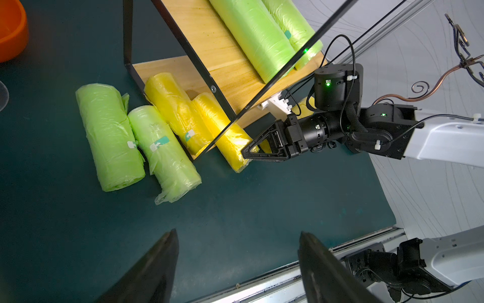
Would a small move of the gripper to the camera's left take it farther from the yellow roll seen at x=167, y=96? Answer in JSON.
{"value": "no"}
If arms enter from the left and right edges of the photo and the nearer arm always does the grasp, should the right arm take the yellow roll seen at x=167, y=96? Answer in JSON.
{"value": "no"}
